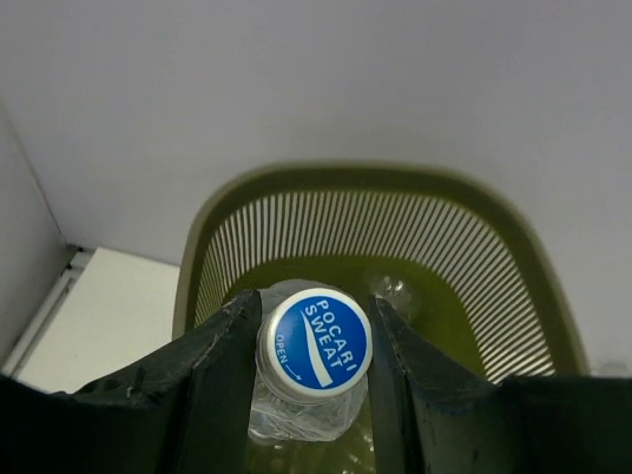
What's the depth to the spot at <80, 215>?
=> 0.599 m.
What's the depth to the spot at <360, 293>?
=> 0.443 m.
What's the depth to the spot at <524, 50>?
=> 0.307 m.
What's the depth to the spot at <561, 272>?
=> 0.471 m.
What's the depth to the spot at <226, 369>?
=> 0.102 m.
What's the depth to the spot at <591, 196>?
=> 0.386 m.
